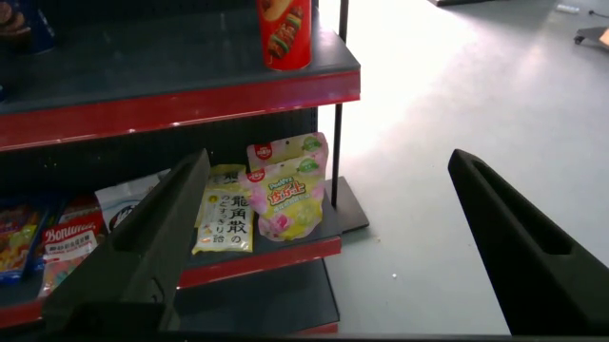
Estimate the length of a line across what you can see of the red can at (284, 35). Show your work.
Real size ≈ 6.2 cm
Edges: (261, 35), (310, 35)
Size in the image = 310 - 261 = 49 px
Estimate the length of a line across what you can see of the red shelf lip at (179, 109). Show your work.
Real size ≈ 3.8 cm
Edges: (177, 93), (181, 124)
Size in the image = √((181 - 177)² + (124 - 93)²) = 31 px
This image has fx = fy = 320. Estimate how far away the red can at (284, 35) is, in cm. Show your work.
Depth = focal length × real size / size in the image = 320 × 6.2 / 49 = 40.5 cm
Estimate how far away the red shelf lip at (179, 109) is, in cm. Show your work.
Depth = focal length × real size / size in the image = 320 × 3.8 / 31 = 39.2 cm
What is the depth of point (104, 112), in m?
0.37
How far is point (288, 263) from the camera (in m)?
0.71
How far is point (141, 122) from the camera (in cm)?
38.4
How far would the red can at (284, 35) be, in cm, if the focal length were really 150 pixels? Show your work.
Depth = focal length × real size / size in the image = 150 × 6.2 / 49 = 19.0 cm
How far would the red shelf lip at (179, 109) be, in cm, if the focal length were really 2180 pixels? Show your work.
Depth = focal length × real size / size in the image = 2180 × 3.8 / 31 = 267.2 cm
